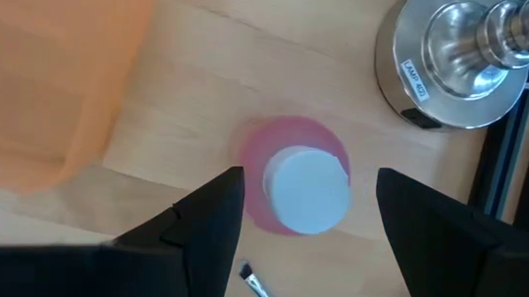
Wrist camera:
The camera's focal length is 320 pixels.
Determine the left-right offset of the brush at (247, 275) from the fingertips. Answer in m. Roughly is fine. Use signs: + is right.

-0.04

Forward gap along the approach axis between gripper tips and the brush at (247, 275)? Answer in m. Roughly is fine.

0.10

Self-check: in my camera frame, up or down to aim at the brush at (247, 275)?

down

